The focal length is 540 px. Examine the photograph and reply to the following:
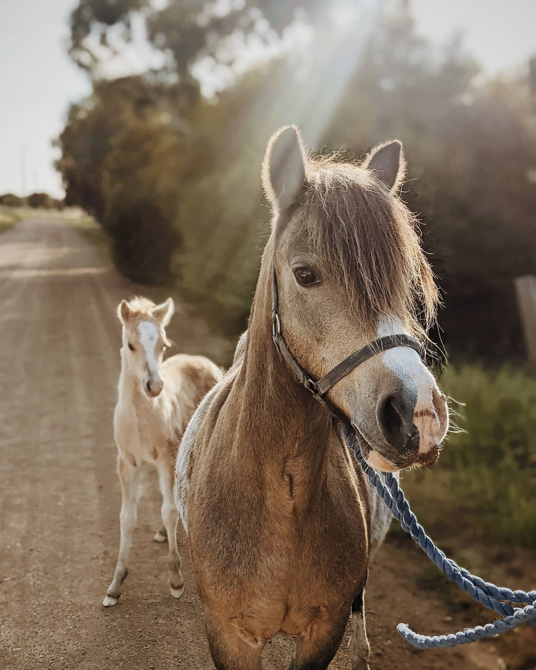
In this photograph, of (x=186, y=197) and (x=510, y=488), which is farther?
(x=186, y=197)

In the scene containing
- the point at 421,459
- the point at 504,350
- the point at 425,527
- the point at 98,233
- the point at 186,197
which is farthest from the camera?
the point at 98,233

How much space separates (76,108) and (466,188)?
29.5m

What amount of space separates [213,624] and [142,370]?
7.34ft

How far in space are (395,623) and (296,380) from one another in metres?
2.81

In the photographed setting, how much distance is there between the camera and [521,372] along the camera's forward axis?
25.1 ft

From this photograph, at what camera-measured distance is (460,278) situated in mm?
9797

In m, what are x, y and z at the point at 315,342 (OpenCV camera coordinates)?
(0.15, 0.02, 1.68)

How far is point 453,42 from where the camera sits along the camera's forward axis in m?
10.6

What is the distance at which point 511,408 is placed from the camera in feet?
21.0

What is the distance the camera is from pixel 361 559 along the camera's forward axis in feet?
7.15

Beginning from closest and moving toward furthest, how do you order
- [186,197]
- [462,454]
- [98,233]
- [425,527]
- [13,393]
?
[425,527] < [462,454] < [13,393] < [186,197] < [98,233]

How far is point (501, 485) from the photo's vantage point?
5250 millimetres

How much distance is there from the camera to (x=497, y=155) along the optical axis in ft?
31.4

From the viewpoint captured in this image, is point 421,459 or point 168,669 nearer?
point 421,459

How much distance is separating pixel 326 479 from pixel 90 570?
2806 mm

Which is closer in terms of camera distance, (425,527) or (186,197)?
(425,527)

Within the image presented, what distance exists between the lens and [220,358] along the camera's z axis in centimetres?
888

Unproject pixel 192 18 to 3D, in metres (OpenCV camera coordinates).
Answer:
(-3.04, -12.79, 21.95)

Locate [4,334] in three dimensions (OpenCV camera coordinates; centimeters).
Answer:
(-554, -1, 1144)

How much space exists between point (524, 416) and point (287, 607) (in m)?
5.05

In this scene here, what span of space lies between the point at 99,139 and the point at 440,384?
2464cm

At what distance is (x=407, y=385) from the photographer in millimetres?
1408
